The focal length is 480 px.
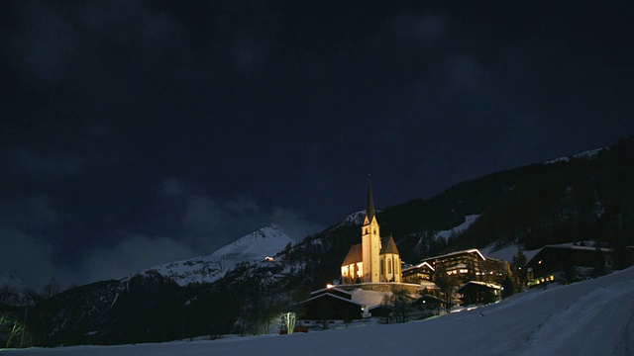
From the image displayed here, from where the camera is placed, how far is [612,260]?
65438mm

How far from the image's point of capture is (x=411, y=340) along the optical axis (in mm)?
18656

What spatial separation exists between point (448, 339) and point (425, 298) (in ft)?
189

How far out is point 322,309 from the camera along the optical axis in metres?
76.7

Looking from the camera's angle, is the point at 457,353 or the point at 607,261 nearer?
the point at 457,353

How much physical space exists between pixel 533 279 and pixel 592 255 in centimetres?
1045

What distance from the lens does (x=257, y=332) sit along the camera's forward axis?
2753 inches

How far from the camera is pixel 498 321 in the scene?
2142 cm

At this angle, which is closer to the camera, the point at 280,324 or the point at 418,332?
the point at 418,332

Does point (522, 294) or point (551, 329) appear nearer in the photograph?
point (551, 329)

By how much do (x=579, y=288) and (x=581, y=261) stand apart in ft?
160

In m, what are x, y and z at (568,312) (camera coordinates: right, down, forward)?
(10.28, 5.54, 19.62)

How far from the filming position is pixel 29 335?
211 feet

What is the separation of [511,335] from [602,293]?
1252 cm

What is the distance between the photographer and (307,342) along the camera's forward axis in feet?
68.3

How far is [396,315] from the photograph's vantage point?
60531 millimetres

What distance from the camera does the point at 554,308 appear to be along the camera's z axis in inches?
889

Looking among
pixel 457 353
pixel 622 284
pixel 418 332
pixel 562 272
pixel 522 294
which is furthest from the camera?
pixel 562 272

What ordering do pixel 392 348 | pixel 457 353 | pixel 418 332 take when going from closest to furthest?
pixel 457 353
pixel 392 348
pixel 418 332

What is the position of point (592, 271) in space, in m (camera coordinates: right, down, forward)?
(32.80, 11.13, 57.00)

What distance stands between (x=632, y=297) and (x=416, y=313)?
44.0m

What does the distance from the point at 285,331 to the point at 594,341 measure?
45.0 m

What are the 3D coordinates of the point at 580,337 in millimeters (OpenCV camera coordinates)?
(7805, 4748, 14227)
